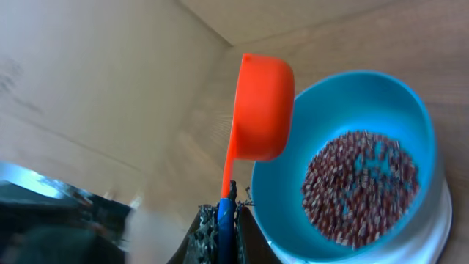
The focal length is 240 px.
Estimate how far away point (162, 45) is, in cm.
88.3
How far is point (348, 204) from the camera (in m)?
0.218
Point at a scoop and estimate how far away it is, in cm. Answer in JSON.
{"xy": [264, 98], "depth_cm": 10.7}
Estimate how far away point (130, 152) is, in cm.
92.1
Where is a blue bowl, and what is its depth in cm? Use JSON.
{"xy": [360, 100], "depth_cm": 23.1}
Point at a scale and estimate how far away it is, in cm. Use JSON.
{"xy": [421, 251], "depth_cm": 18.2}
